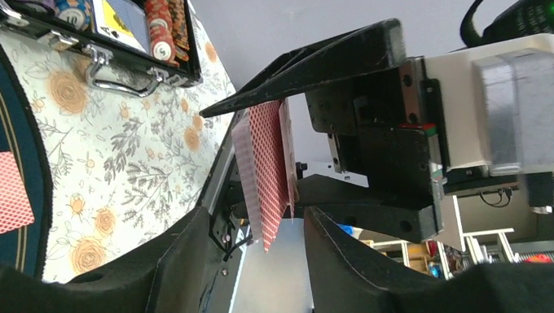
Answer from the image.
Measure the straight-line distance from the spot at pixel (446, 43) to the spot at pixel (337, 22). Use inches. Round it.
About 9 in.
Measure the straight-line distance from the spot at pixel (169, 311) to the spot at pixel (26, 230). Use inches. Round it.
About 11 in.
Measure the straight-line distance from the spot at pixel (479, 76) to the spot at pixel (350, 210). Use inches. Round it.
About 4 in.
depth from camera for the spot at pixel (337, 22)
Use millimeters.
It's roughly 712 mm from the lens.
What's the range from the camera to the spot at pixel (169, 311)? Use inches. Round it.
Approximately 3 in.
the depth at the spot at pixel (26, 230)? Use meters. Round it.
Approximately 0.28 m.
